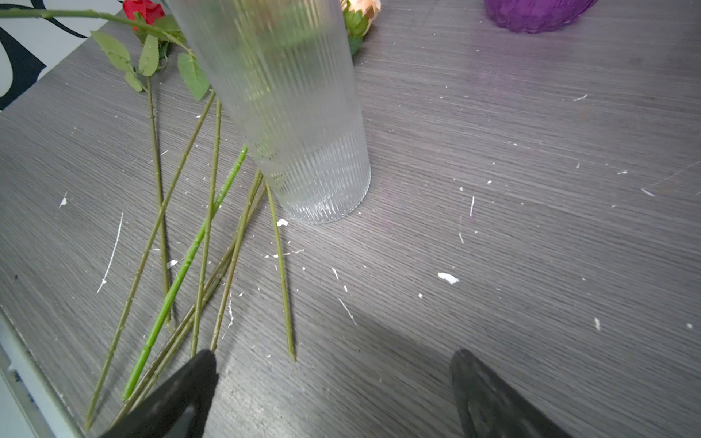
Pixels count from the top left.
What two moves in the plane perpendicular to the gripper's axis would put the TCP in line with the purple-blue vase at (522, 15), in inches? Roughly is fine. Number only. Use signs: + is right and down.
[7, -6]
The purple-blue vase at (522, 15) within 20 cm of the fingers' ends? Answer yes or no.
No
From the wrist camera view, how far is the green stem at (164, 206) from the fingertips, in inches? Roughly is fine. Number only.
9
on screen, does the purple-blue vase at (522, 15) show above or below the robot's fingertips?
Above
